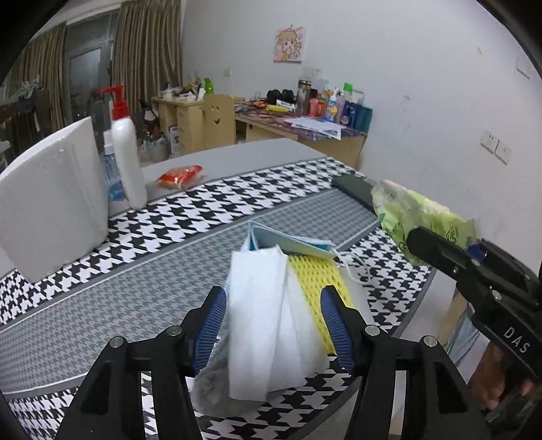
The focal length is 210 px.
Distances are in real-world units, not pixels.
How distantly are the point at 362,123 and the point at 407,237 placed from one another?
108.8cm

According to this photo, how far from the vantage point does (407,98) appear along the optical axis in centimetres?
70.4

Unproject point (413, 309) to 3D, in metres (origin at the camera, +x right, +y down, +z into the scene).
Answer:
(0.169, 0.089, 0.197)

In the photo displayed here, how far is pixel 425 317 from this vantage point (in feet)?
0.620

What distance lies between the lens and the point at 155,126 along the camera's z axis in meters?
2.258

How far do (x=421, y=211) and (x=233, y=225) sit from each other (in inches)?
8.79

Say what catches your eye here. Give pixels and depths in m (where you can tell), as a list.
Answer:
- yellow foam net (319, 285)
- grey fuzzy cloth (216, 389): 0.123 m
- blue face mask (291, 242): 0.202 m

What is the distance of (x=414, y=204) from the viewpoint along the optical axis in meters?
0.111

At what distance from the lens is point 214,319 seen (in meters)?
0.094

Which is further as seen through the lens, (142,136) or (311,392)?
(142,136)

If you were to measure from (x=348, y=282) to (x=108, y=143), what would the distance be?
40.1 cm

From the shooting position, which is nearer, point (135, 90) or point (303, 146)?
point (303, 146)

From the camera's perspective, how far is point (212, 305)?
9.5cm

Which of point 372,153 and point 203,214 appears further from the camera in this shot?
point 372,153

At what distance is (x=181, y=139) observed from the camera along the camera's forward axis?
5.676 ft

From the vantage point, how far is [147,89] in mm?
2260

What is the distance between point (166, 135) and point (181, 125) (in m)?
0.700

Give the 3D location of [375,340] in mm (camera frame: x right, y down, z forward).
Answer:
(40, 41, 66)
